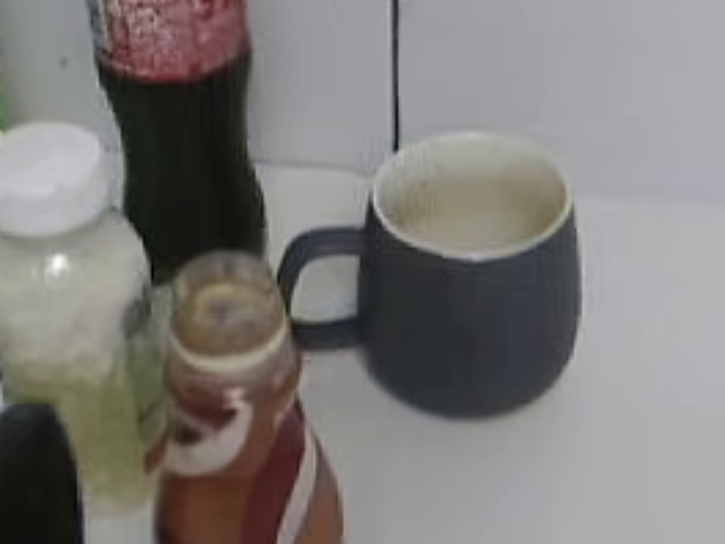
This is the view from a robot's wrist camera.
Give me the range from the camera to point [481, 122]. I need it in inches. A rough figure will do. 24 inches
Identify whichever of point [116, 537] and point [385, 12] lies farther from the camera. point [385, 12]
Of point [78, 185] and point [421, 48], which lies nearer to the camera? point [78, 185]
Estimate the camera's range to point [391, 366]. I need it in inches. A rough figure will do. 20 inches
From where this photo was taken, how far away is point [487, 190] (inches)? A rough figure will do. 21 inches
